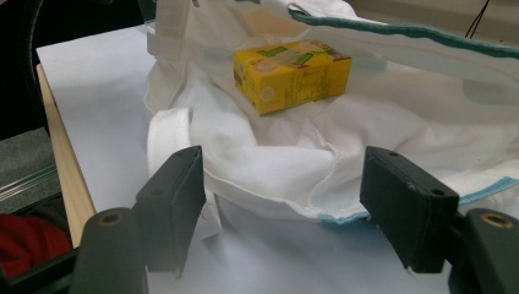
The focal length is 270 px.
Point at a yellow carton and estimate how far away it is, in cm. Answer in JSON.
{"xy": [293, 74], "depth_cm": 24.0}
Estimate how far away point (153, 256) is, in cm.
7.0
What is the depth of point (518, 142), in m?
0.182
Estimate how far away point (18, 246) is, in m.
0.275
